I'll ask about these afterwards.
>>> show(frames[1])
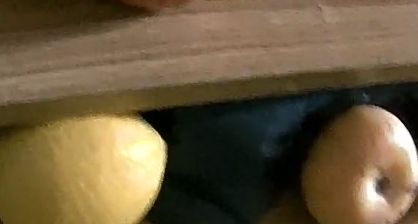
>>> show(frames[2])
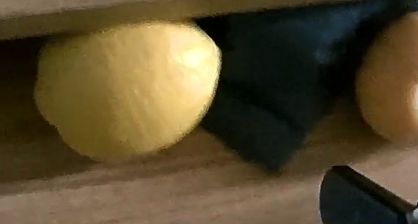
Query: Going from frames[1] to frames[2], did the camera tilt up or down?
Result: down
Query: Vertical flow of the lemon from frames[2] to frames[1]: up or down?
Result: down
